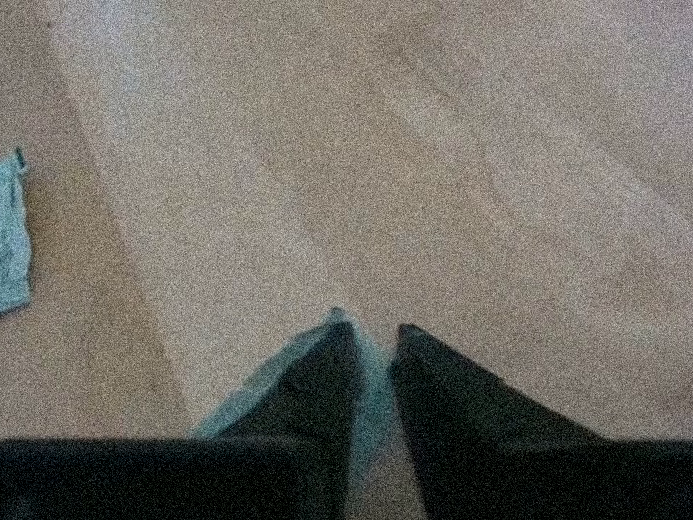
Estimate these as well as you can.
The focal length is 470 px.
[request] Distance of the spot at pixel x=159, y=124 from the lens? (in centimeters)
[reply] Somewhere near 15.6 centimetres.
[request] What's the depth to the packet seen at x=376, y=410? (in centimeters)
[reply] It's 10.9 centimetres away.
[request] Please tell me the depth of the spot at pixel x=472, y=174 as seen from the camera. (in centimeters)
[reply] The spot at pixel x=472, y=174 sits about 15.1 centimetres away.
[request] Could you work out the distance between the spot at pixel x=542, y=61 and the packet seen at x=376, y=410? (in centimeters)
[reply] Around 15.1 centimetres, point to point.
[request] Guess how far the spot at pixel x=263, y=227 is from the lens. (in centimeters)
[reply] The spot at pixel x=263, y=227 sits about 13.5 centimetres away.
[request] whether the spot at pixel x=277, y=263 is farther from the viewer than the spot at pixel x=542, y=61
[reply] No.
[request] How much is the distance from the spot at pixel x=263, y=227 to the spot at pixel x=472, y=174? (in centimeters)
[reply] Straight line: 6.8 centimetres.
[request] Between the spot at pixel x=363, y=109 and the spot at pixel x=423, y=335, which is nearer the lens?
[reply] Closer: the spot at pixel x=423, y=335
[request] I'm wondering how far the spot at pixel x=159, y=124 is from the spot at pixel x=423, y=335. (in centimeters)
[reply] My estimate is 11.6 centimetres.
